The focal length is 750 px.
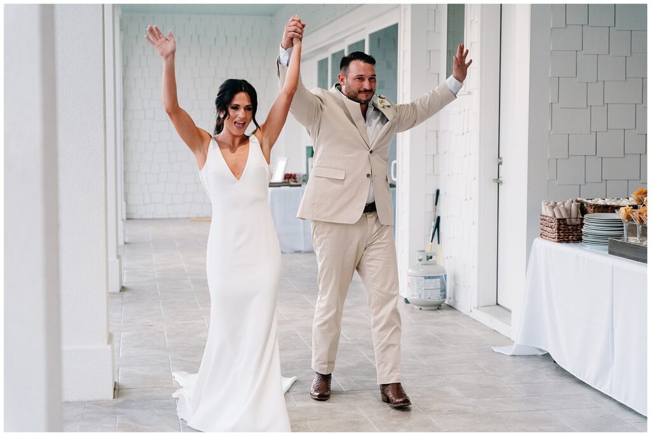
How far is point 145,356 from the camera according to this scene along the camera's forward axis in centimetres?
452

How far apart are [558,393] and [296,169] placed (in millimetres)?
9288

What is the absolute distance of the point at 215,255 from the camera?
10.1 feet

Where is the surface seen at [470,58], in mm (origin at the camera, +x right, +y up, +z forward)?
(1081, 1190, 5559)

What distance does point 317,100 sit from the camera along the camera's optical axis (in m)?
3.58

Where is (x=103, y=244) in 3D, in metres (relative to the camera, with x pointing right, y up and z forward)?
(-1.08, -0.13, 3.63)

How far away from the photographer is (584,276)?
153 inches

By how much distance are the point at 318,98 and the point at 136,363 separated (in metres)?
1.94

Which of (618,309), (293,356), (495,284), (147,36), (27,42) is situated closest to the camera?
(27,42)

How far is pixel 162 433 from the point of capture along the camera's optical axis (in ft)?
10.3

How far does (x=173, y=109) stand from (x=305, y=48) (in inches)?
329

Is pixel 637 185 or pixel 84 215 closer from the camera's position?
pixel 84 215

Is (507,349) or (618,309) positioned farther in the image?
(507,349)

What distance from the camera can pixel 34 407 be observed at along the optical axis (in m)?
1.59

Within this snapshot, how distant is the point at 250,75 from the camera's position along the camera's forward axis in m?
14.0

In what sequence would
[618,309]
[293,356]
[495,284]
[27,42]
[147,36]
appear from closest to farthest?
[27,42]
[147,36]
[618,309]
[293,356]
[495,284]

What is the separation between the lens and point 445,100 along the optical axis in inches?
152

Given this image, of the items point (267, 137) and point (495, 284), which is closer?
point (267, 137)

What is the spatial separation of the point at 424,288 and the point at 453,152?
3.68 feet

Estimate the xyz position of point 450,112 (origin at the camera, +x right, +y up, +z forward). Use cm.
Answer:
(101, 86, 604)

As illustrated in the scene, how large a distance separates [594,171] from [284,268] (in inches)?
161

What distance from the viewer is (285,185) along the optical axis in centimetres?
979

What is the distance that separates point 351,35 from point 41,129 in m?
7.53
